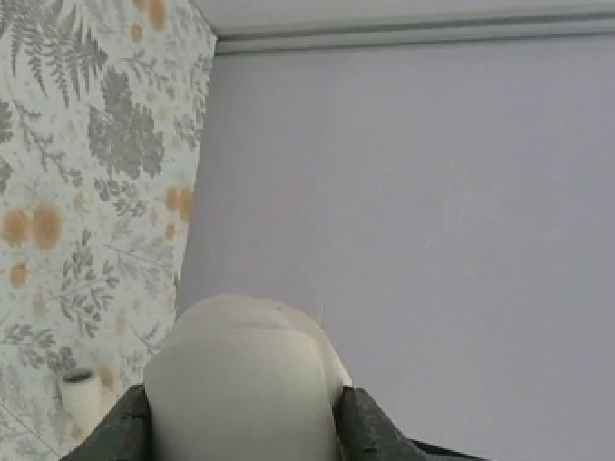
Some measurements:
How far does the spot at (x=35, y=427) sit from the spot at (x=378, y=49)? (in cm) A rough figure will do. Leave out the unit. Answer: 62
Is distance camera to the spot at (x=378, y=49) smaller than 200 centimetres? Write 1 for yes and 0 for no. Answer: 1
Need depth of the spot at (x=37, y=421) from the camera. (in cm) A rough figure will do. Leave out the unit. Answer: 59
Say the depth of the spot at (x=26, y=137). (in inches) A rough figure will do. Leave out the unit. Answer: 23
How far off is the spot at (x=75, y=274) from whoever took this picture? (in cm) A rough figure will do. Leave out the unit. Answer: 65
